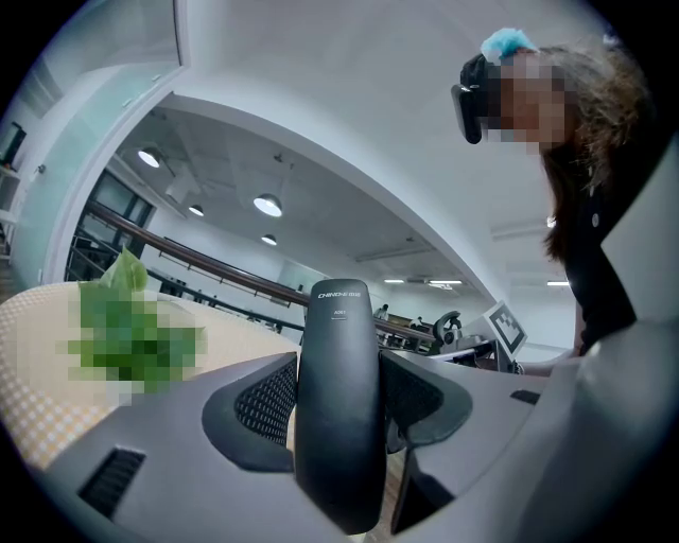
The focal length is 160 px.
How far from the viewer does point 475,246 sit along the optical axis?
231.1cm

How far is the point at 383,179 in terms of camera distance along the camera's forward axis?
4.573ft

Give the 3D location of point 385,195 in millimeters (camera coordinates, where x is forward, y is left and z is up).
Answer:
(1467, -466, 763)

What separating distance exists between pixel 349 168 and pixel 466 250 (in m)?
2.142

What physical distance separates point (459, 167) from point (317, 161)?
200.6cm

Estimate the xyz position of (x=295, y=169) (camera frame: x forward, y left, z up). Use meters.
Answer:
(2.790, 0.856, 2.045)

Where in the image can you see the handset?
(340,402)

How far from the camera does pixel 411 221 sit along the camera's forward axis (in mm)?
1706

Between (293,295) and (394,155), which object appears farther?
(394,155)

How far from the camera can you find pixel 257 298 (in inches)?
241.87

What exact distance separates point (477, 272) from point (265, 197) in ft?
12.550

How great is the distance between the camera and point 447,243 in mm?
1817

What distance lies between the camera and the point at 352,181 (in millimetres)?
1434

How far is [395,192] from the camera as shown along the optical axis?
1443 millimetres

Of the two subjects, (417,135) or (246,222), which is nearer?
(417,135)

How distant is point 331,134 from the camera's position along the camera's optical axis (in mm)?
1193

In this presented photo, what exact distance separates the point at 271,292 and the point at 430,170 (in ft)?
7.434

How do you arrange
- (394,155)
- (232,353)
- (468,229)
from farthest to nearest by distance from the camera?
(468,229)
(394,155)
(232,353)
